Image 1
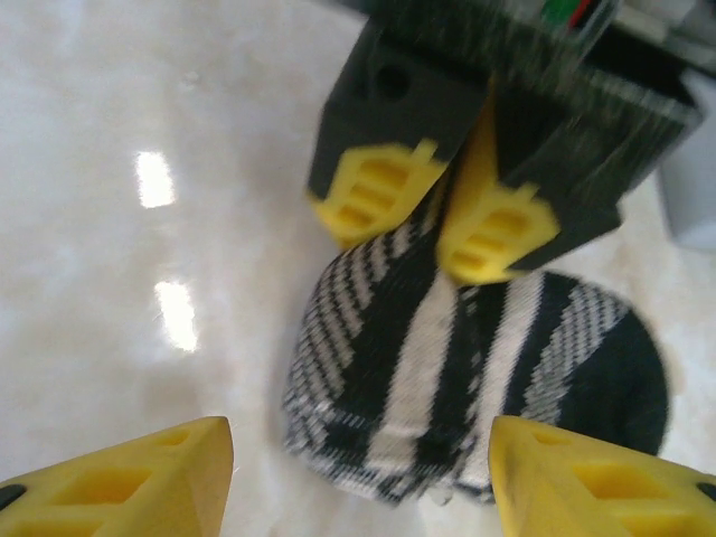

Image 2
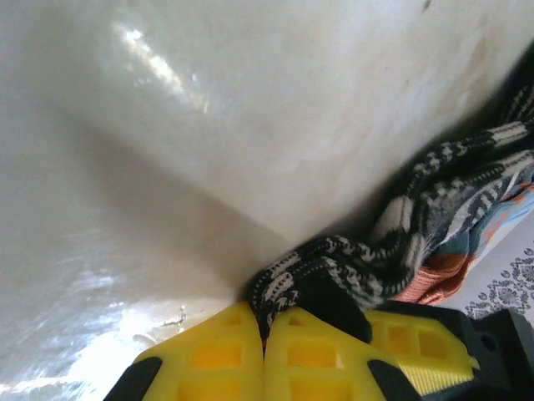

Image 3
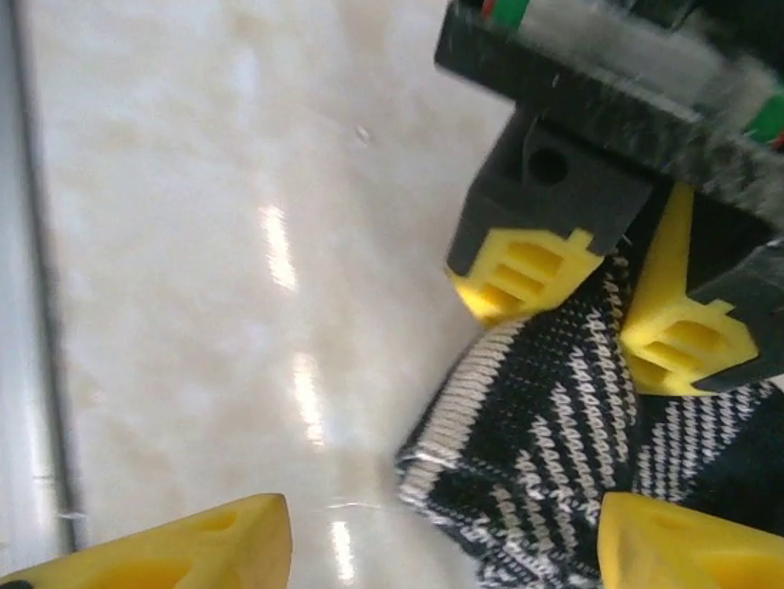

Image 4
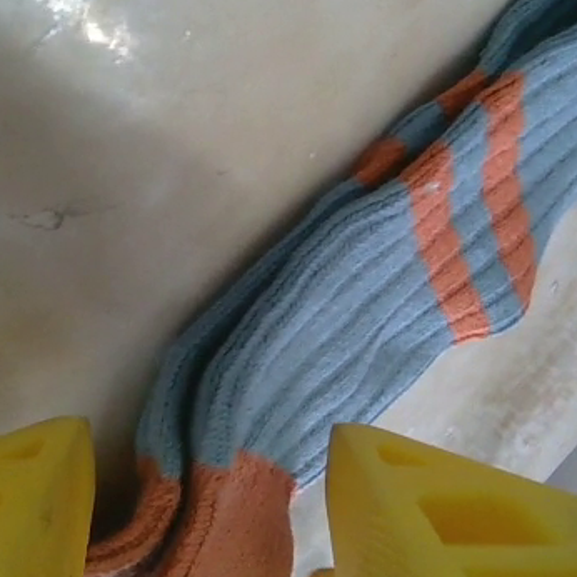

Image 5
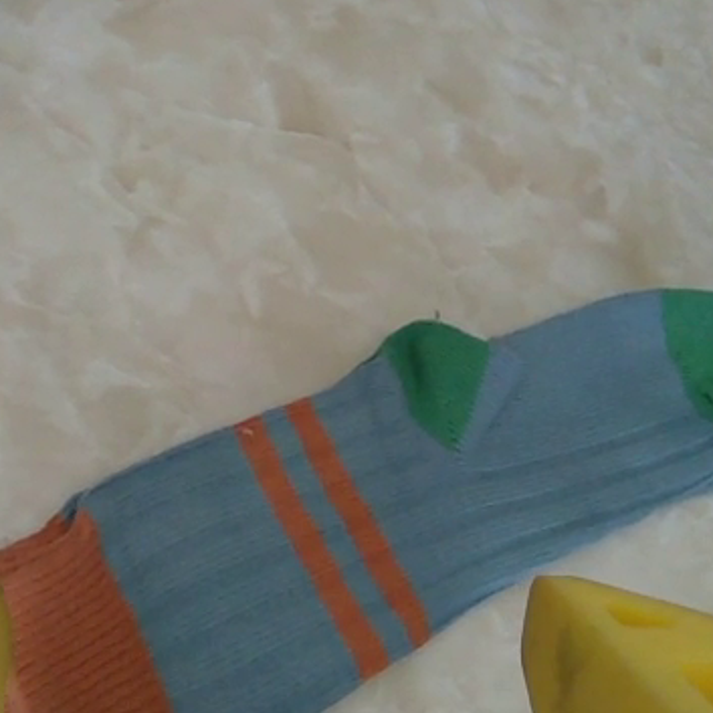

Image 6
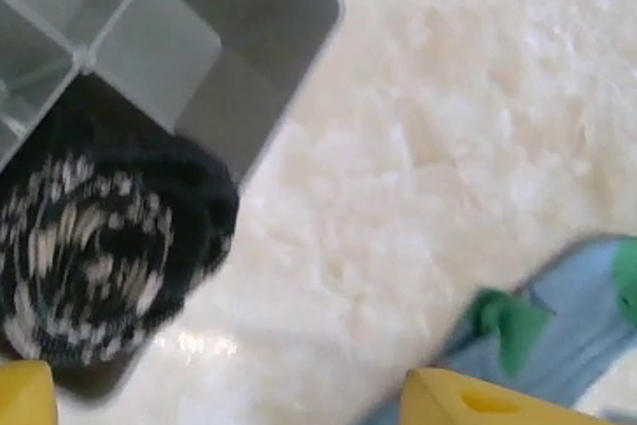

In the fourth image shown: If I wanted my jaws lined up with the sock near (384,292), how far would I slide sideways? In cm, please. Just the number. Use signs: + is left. -3.5
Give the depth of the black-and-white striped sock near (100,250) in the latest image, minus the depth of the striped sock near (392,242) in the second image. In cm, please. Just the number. 7.7
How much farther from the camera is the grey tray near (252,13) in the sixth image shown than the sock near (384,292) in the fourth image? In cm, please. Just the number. 13.5
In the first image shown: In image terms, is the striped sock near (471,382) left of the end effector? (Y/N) N
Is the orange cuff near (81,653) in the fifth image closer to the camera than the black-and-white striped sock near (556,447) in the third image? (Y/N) N
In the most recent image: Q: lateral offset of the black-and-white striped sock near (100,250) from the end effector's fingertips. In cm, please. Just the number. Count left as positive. 3.3
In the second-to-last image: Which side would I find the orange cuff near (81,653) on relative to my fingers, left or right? left
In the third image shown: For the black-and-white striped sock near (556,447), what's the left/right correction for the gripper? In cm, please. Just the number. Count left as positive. -2.2
